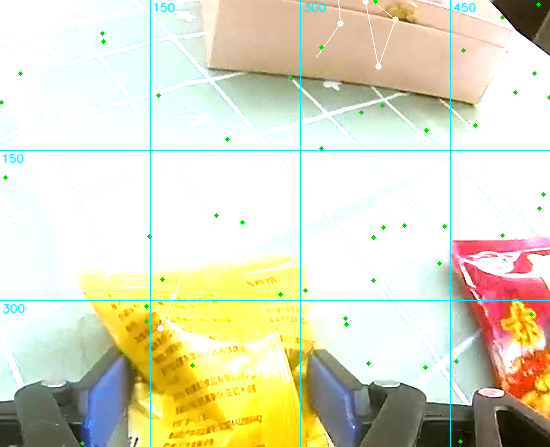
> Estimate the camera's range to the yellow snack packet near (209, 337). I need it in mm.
133
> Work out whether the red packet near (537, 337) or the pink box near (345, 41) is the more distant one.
pink box
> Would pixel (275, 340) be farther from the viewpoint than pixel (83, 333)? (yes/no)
no
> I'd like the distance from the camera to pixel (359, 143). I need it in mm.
266
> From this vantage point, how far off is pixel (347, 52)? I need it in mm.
279
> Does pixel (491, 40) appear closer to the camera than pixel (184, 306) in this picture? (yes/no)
no
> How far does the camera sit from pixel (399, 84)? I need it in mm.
306
